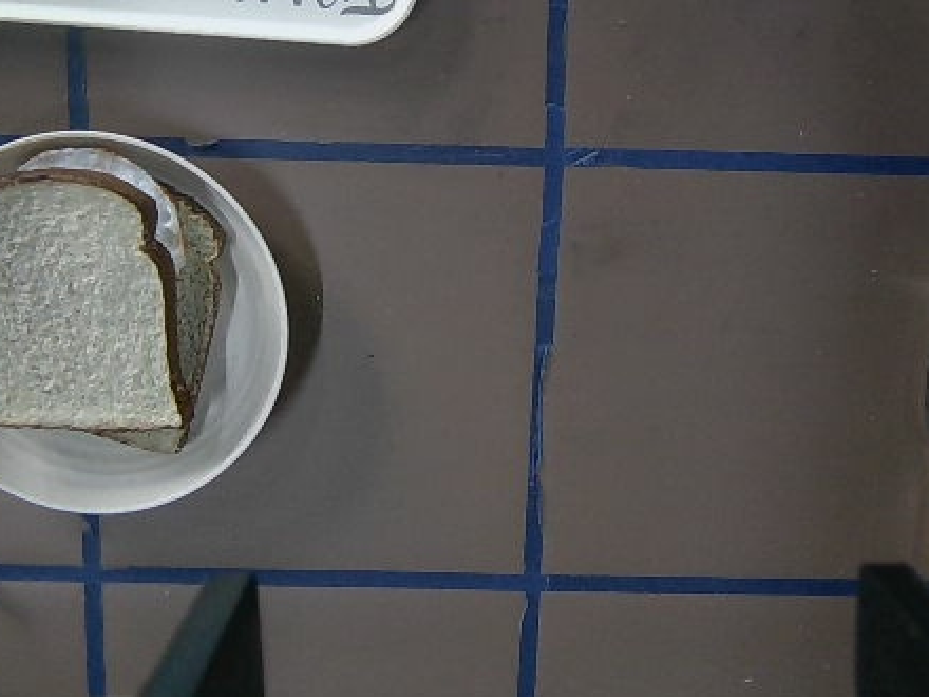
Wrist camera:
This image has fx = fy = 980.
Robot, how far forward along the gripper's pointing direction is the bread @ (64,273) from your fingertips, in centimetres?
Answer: 30.7 cm
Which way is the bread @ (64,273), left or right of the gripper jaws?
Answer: left
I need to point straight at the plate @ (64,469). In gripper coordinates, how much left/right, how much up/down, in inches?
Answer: 9.1 in to the left; 4.1 in down
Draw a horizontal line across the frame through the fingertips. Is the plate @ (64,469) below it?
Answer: no
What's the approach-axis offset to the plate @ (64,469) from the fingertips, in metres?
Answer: 0.346 m
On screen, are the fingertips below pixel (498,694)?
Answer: no
